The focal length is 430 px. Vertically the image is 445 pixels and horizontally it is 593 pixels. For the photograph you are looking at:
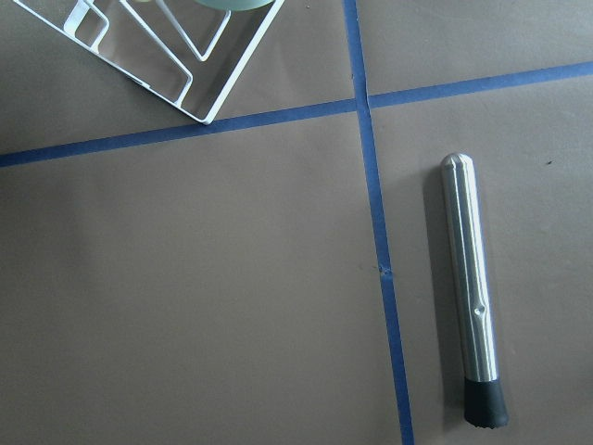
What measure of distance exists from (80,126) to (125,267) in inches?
4.67

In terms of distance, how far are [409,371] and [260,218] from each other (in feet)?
0.56

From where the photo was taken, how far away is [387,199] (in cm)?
33.9

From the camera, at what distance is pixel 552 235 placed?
0.34 meters

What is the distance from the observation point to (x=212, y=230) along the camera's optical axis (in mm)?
347

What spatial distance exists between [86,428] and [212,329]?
139 millimetres

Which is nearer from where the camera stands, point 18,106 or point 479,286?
point 479,286

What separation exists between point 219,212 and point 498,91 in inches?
9.33

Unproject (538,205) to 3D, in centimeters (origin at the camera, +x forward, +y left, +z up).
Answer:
(33.5, -18.8, 1.5)

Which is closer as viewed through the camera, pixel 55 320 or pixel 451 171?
pixel 451 171

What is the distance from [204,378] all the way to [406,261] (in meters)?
0.19

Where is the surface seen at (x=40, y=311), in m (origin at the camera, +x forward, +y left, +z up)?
(0.356, 0.213, -0.072)

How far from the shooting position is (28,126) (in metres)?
0.35

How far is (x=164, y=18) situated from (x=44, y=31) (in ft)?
0.32

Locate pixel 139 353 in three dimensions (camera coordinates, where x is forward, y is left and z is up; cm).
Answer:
(35.6, 13.0, -10.6)

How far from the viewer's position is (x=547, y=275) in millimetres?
339

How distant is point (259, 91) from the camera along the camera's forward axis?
33.8 cm

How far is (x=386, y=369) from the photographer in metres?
0.35

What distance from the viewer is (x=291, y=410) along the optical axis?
1.162 feet

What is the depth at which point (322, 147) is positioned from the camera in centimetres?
33.9
